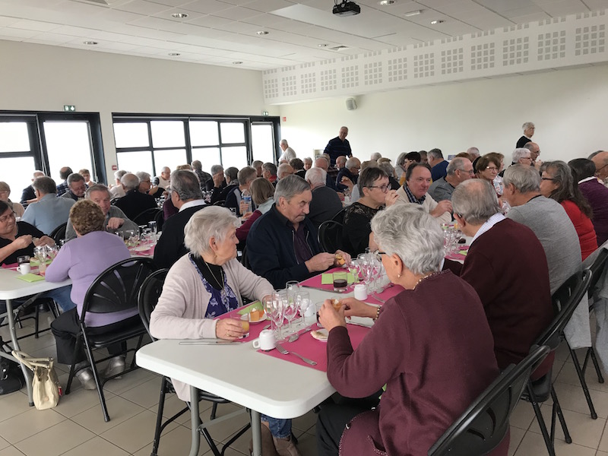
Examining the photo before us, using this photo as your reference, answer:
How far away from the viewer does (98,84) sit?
30.7 ft

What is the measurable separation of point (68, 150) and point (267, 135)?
5.71 metres

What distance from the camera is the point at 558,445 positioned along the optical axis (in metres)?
2.53

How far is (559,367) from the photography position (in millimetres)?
3352

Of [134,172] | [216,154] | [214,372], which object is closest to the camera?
[214,372]

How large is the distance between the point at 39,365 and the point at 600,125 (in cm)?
965

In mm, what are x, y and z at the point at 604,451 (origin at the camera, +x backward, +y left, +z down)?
(-2461, -1567, 1167)

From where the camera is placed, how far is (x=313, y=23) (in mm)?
7707

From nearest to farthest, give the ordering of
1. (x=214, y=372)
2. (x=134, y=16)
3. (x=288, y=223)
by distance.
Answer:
(x=214, y=372)
(x=288, y=223)
(x=134, y=16)

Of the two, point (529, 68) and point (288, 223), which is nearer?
point (288, 223)

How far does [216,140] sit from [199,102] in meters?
1.19

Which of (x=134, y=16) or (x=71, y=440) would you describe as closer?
(x=71, y=440)

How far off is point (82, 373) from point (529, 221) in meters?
3.13

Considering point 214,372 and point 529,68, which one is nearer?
point 214,372

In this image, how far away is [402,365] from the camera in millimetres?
1396

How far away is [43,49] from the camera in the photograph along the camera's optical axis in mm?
8453

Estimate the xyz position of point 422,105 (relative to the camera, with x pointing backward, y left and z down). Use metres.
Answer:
(-10.84, -2.73, -2.82)

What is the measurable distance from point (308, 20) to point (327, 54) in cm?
310

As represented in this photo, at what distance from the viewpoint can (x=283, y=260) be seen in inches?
122

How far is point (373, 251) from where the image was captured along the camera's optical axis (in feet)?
10.5

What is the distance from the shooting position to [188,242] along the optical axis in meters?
2.29

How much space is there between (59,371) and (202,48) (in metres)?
7.35

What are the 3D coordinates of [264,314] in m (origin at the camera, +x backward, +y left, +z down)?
(-2.19, 0.18, 0.40)
